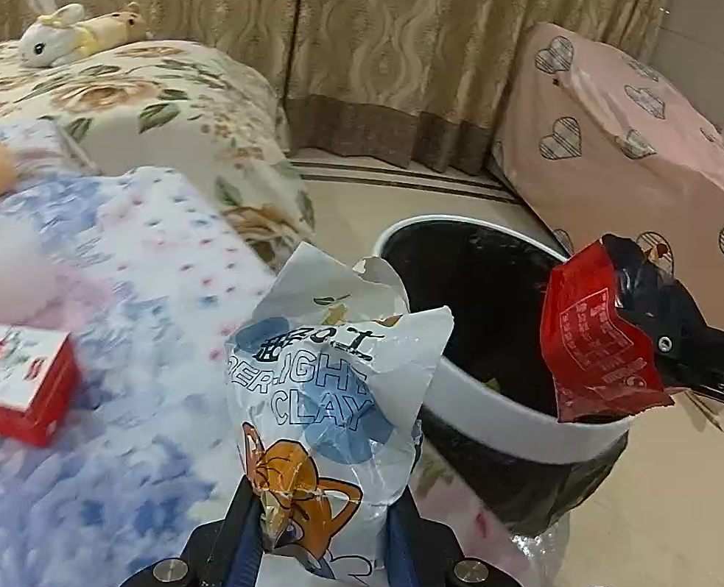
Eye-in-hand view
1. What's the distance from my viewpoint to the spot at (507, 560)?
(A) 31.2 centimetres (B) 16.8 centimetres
B
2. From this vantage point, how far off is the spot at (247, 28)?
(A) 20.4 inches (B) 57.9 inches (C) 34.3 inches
B
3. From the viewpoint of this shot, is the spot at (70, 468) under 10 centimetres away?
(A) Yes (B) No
B
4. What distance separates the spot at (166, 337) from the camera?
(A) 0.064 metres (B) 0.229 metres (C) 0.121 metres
B
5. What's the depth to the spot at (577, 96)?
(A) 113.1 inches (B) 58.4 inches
B
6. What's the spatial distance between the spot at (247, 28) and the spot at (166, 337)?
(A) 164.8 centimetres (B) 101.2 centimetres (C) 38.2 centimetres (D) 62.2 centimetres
A
